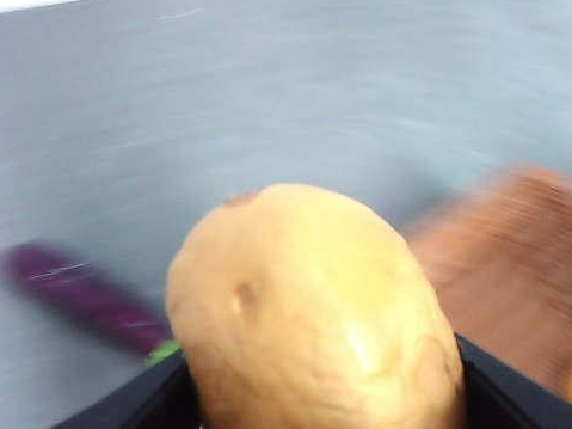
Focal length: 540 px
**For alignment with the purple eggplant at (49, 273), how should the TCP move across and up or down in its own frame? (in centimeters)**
left: 20.2 cm, down: 8.7 cm

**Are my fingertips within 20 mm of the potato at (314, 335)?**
no

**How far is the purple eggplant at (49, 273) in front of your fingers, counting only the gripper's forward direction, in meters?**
0.248 m

